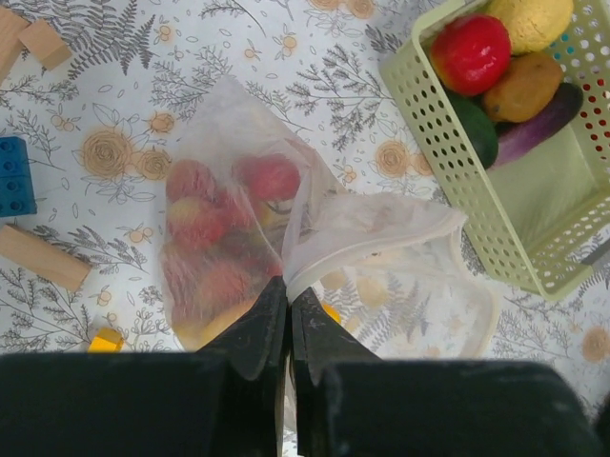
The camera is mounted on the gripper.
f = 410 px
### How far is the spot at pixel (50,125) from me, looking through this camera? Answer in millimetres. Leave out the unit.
347

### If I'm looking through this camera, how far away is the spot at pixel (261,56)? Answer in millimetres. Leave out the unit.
396

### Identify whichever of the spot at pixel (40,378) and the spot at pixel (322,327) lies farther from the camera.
spot at pixel (322,327)

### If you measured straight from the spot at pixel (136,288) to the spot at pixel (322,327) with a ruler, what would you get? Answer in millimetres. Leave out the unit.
320

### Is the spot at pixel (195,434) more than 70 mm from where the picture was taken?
nope

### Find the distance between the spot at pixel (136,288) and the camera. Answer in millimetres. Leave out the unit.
371

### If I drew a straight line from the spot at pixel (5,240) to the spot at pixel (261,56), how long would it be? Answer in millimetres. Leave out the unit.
278

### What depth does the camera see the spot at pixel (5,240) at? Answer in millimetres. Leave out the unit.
329

